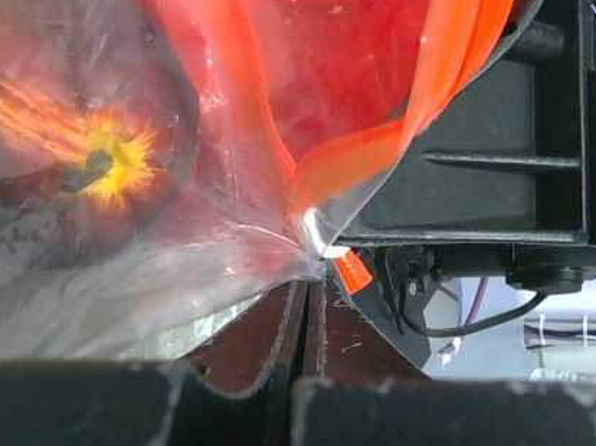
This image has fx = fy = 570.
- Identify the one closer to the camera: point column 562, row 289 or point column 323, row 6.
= point column 323, row 6
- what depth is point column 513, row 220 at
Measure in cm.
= 16.5
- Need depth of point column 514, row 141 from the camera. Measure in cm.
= 16.7
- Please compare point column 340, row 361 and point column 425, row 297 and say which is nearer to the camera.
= point column 340, row 361
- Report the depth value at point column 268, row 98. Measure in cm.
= 16.8
